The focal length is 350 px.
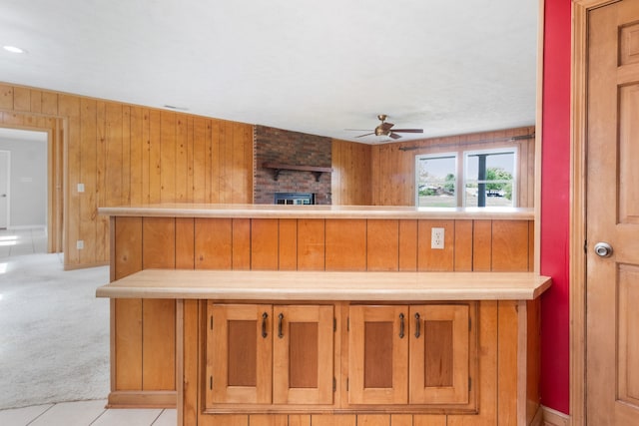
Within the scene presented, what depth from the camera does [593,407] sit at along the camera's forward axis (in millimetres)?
1534

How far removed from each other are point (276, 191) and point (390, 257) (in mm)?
5495

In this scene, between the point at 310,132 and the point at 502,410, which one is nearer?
the point at 502,410

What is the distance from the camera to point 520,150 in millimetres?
6789

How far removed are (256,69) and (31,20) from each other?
192 centimetres

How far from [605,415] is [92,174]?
5839 mm

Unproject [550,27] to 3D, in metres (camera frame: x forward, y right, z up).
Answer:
(1.65, 1.09, 0.88)

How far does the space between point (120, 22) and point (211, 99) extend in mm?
2245

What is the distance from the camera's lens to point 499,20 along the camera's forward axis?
272 centimetres

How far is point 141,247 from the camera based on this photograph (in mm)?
1801

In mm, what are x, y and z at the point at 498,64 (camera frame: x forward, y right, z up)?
(3662, 1878, 1559)

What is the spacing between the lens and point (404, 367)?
151cm

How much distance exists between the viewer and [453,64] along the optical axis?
367 cm

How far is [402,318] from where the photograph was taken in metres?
1.50

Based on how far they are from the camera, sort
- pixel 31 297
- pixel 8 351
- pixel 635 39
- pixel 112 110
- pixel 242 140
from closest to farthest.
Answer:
pixel 635 39, pixel 8 351, pixel 31 297, pixel 112 110, pixel 242 140

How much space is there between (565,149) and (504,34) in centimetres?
187

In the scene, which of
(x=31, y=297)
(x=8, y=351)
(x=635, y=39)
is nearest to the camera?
(x=635, y=39)

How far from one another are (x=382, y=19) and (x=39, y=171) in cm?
1034

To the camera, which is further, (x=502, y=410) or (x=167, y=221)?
(x=167, y=221)

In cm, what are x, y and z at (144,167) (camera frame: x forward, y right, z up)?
(547, -274, 72)

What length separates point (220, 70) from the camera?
152 inches

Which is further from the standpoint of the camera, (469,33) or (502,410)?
(469,33)

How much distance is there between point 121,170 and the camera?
5230 millimetres
